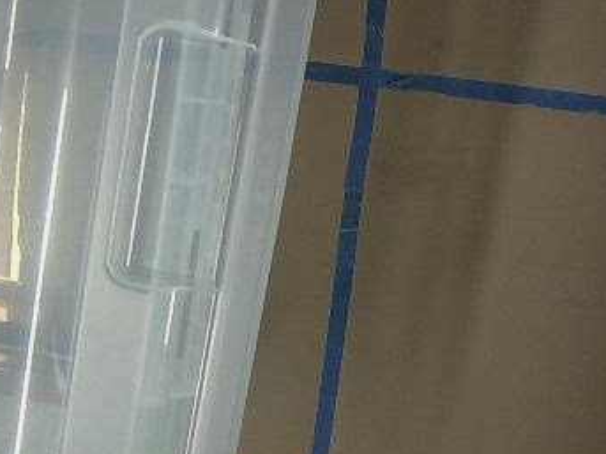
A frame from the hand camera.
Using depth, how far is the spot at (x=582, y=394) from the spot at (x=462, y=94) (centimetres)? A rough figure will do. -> From the spot at (x=582, y=394) to the spot at (x=462, y=94) it is 19 cm.
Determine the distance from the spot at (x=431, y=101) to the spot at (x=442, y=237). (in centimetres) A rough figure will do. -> The distance of the spot at (x=431, y=101) from the spot at (x=442, y=237) is about 8 cm.
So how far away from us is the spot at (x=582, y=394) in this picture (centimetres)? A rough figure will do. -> Looking through the camera, the spot at (x=582, y=394) is about 47 cm away.
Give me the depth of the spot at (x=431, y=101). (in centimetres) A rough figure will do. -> The distance from the camera to the spot at (x=431, y=101) comes out to 44 cm.
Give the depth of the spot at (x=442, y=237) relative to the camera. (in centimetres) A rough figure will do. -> Relative to the camera, the spot at (x=442, y=237) sits at a depth of 45 cm.
